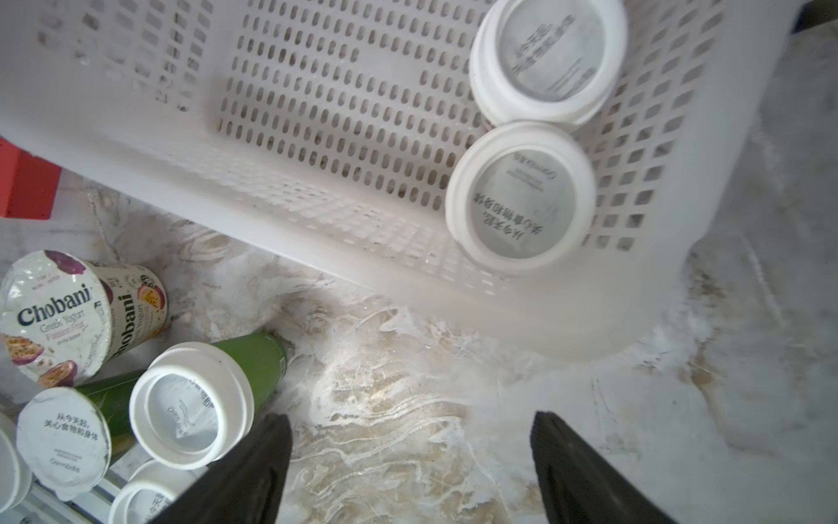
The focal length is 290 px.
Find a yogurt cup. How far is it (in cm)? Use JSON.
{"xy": [74, 424], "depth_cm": 20.4}
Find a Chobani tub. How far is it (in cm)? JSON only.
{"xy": [83, 310], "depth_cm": 21.1}
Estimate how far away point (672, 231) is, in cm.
11.5
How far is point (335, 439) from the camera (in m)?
0.25
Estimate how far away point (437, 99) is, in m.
0.22
